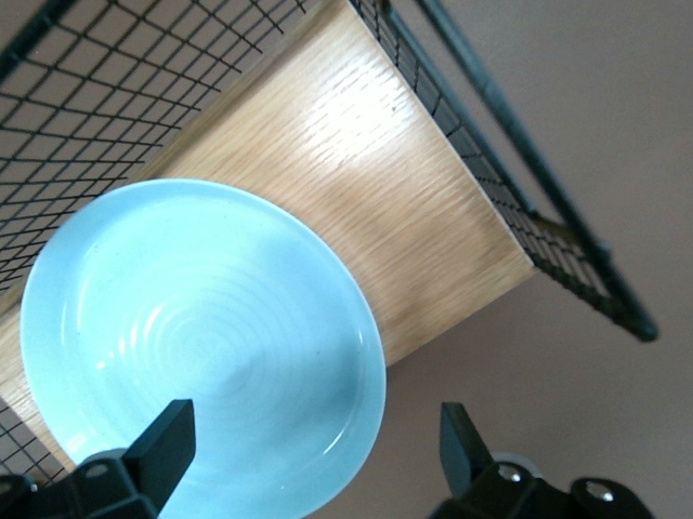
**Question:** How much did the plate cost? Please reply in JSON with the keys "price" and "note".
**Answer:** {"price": null, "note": "The price can't be told from the photo."}

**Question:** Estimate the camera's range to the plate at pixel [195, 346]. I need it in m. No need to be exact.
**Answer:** Around 0.22 m.

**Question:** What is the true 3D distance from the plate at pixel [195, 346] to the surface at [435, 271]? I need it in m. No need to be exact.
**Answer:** It's about 0.13 m.

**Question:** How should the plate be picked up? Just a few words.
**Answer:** Gently, by the rim

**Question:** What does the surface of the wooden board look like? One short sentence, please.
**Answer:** It has a light brown, streaky wood grain with a slight shine.

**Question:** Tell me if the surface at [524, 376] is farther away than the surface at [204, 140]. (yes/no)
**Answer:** Yes

